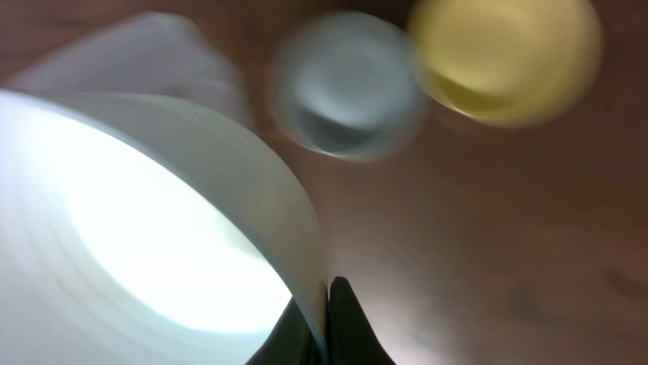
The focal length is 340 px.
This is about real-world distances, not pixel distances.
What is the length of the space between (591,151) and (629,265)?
0.318 ft

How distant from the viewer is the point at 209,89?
0.371 m

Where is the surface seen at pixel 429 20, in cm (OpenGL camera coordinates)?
(9.6, 14.9, -31.0)

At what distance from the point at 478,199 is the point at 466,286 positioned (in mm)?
79

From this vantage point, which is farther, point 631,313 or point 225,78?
point 225,78

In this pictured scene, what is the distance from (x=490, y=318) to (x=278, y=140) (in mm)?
261

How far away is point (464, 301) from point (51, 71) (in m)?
0.555

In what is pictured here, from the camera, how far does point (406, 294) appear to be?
321 millimetres

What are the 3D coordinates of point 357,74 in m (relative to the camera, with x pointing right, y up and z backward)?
(0.033, 0.105, -0.329)

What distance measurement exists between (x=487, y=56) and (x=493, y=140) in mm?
74

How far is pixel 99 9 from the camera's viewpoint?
409 mm

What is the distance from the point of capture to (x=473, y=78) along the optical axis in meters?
0.301

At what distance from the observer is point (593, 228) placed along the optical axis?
0.282m

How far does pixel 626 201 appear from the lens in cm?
27.6

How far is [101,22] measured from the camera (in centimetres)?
40.8

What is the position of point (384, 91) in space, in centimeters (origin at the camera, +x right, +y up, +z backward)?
(5.7, 8.7, -32.3)

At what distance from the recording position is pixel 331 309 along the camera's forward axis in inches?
3.04

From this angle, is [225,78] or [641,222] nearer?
[641,222]

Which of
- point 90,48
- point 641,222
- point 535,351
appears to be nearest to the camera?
point 641,222

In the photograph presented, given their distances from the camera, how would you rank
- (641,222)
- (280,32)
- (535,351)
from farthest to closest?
1. (280,32)
2. (535,351)
3. (641,222)

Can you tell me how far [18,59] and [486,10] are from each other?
1.871 feet

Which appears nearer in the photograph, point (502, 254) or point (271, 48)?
point (502, 254)

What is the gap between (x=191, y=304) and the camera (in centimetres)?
16.1
